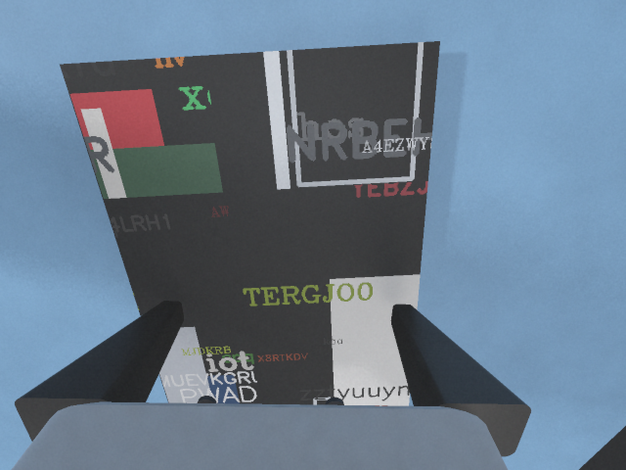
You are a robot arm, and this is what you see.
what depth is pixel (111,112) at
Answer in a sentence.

Relative to the camera, pixel (111,112) sits at a depth of 12.8 cm.

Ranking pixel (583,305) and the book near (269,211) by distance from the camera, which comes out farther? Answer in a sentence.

Looking at pixel (583,305) and the book near (269,211), the one further back is pixel (583,305).

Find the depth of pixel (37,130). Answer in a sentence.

Pixel (37,130) has a depth from the camera of 14.0 cm.

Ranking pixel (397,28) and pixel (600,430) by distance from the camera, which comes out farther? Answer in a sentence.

Between pixel (600,430) and pixel (397,28), the one that lies farther from the camera is pixel (600,430).

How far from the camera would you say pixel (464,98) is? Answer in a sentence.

Seen from the camera, pixel (464,98) lies at a depth of 13.7 cm.

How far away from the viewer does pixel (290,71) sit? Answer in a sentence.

The distance between the lens and pixel (290,71) is 12.3 cm.

